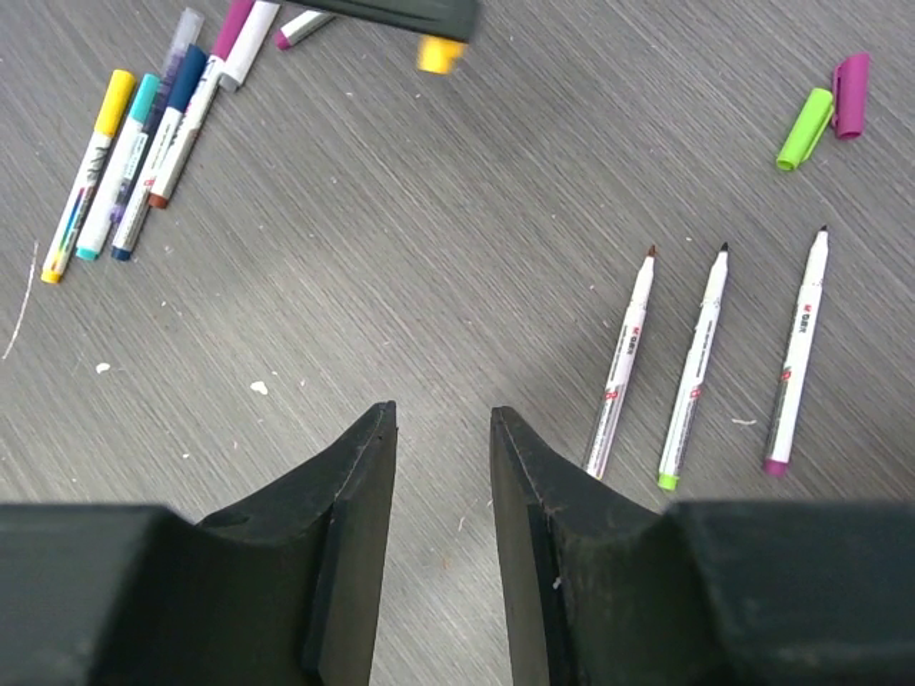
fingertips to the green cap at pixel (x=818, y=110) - 27.7 cm.
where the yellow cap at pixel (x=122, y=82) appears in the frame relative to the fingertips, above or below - Above.
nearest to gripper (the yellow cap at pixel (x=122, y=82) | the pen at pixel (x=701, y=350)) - The pen.
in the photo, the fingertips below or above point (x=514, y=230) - Below.
